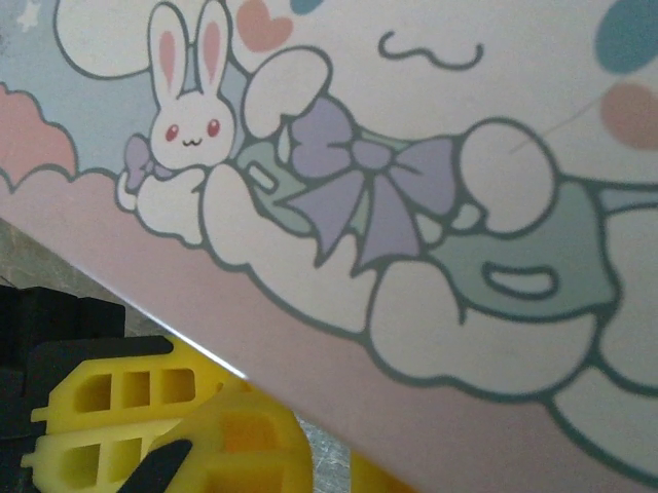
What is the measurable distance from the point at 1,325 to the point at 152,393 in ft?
0.218

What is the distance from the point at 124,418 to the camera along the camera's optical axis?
0.114 metres

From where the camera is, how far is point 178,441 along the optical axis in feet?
0.208

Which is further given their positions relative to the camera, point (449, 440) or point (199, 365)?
point (199, 365)

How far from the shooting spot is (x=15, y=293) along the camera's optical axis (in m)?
0.144

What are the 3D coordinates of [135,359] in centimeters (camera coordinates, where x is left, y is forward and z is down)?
(6.0, 12.0, 3.5)

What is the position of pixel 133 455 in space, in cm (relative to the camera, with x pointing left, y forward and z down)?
(5.7, 11.3, 6.0)

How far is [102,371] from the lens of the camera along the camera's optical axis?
0.117m

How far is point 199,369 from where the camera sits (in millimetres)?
123

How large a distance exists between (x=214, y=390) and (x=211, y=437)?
61mm

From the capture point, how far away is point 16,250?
1.285 ft

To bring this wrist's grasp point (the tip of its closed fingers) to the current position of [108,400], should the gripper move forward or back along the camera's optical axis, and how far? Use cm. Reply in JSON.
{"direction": "forward", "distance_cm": 2.9}

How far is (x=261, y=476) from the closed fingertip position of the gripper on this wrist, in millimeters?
37

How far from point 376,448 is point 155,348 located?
90 mm

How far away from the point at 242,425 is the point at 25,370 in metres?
0.088

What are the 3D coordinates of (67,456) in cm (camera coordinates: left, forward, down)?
(7.2, 10.8, 5.8)

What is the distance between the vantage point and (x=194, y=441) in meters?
0.063

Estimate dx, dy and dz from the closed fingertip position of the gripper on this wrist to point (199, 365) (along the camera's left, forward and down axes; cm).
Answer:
(4.2, 3.1, 0.3)

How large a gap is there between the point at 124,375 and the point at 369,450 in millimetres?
90

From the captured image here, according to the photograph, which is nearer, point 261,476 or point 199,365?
point 261,476

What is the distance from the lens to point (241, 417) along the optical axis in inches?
2.78

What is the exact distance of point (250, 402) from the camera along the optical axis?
0.246 ft

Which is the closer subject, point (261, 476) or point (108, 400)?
point (261, 476)
